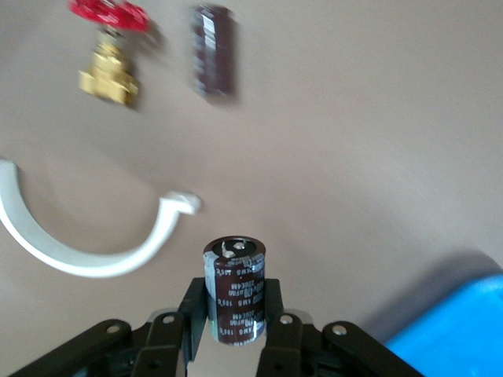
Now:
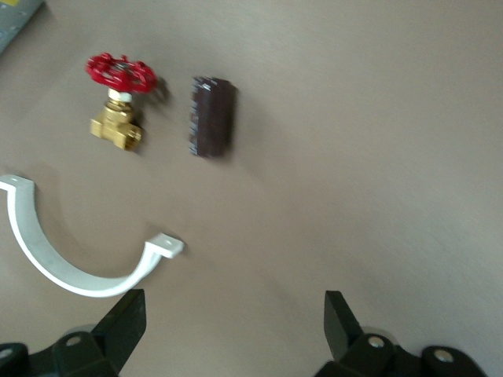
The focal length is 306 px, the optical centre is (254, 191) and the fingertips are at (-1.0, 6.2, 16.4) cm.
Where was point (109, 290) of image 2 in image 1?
[125, 264]
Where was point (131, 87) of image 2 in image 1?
[128, 24]
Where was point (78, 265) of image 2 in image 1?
[80, 247]
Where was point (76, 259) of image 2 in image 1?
[77, 241]
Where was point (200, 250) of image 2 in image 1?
[217, 204]
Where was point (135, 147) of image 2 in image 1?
[133, 101]
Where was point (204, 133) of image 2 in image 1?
[212, 68]
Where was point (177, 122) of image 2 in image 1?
[176, 68]
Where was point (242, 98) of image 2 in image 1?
[241, 29]
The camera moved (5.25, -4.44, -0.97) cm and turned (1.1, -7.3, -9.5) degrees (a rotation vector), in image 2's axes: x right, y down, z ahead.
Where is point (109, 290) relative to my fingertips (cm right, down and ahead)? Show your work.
In image 1: (125, 264)
Lens distortion: small
Without the rotation = (125, 264) rotated by (-1.1, 7.3, 9.5) degrees = (158, 248)
Disparity in x = 158 - 109 = 49 px
Pixels from centre = 158 - 254 = -96 px
Depth = (focal length * move right - pixels from centre * move ahead) / disparity = (306 * 5.25 - (-96) * (-0.97)) / 49 = (1606.5 - 93.12) / 49 = 1513.38 / 49 = 30.9 cm
Right of the camera = (x - centre x) * depth / focal length = (109 - 254) * 30.9 / 306 = -14.6 cm
Down from the camera = (y - centre y) * depth / focal length = (290 - 191) * 30.9 / 306 = 10.0 cm
Offset = (right, down, depth) - fingertips = (-14.6, 10.0, 30.9) - (-1.0, 6.2, 16.4) = (-13.6, 3.8, 14.5) cm
If I closed now, would that point be between the fingertips? no
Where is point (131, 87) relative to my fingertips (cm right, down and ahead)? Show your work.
In image 1: (128, 24)
Lens distortion: small
Without the rotation = (128, 24) rotated by (-1.1, 7.3, 9.5) degrees = (199, 23)
Disparity in x = 199 - 131 = 68 px
Pixels from centre = 199 - 254 = -55 px
Depth = (focal length * move right - pixels from centre * move ahead) / disparity = (306 * 5.25 - (-55) * (-0.97)) / 68 = (1606.5 - 53.35) / 68 = 1553.15 / 68 = 22.8 cm
Right of the camera: about -9.3 cm
Down from the camera: about -7.9 cm
Offset = (right, down, depth) - fingertips = (-9.3, -7.9, 22.8) - (-1.0, 6.2, 16.4) = (-8.3, -14.1, 6.4) cm
If I closed now, would that point be between the fingertips? no
